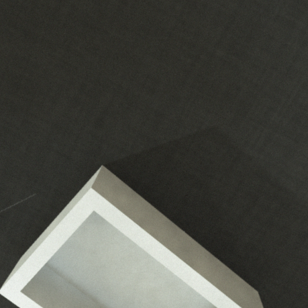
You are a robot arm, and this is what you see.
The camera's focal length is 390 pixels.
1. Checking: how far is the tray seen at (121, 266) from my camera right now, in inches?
7.4 inches
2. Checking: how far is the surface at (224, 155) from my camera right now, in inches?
6.8 inches
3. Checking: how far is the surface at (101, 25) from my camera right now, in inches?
6.3 inches
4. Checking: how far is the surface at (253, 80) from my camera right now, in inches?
6.4 inches
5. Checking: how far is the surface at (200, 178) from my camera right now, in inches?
7.0 inches
